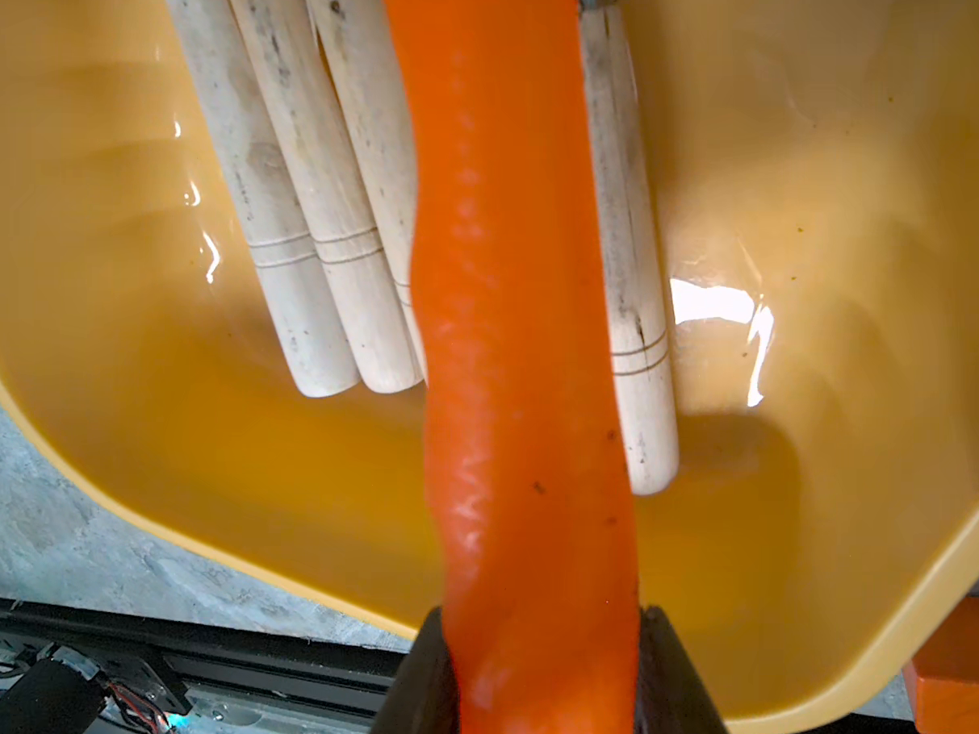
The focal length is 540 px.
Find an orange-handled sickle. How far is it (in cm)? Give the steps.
Position in the image: (523, 445)
Endpoints: (423, 337), (605, 320)
Apparent span = √((605 - 423)² + (337 - 320)²) = 183 px
Real span ≈ 2.4 cm
Depth = focal length · real span / apparent span = 540 · 2.4 / 183 = 7.1 cm
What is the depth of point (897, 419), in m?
0.120
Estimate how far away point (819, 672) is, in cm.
7.9
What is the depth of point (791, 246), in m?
0.143
